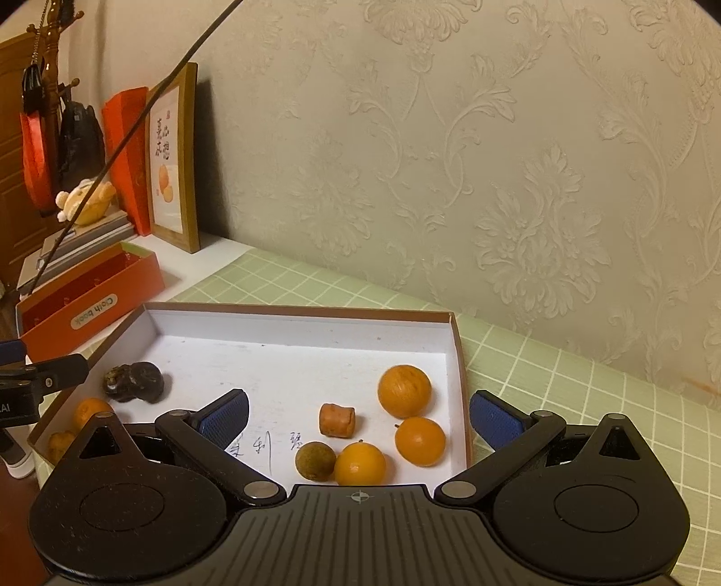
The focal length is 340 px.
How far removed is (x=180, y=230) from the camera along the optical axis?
539 millimetres

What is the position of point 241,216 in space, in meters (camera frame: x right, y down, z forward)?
(-0.206, -0.166, 0.539)

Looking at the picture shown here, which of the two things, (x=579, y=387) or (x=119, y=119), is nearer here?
(x=579, y=387)

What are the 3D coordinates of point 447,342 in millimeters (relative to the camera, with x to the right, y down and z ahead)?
(72, 25, 274)

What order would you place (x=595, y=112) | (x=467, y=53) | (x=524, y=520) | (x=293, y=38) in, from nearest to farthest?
(x=524, y=520), (x=595, y=112), (x=467, y=53), (x=293, y=38)

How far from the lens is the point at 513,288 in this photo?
0.311 meters

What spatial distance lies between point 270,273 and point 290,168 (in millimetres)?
146

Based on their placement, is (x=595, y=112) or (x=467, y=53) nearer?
(x=595, y=112)

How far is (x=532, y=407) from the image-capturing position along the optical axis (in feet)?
0.762

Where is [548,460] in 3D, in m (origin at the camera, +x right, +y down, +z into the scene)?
(0.051, 0.040, 0.076)

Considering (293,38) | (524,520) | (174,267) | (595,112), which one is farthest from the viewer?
(174,267)

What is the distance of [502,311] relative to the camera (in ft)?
1.083

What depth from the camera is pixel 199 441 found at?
0.073m

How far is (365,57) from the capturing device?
0.277 m

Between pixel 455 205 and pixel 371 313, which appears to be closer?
pixel 371 313

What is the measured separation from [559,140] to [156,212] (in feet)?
2.399

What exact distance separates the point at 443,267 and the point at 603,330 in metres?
0.184

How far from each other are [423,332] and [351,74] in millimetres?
281

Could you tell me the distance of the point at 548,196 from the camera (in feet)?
0.813

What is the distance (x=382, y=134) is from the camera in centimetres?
31.7

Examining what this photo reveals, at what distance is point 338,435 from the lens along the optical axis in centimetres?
21.9

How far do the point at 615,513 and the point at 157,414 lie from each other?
303 millimetres

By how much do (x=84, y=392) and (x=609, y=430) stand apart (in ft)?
1.178
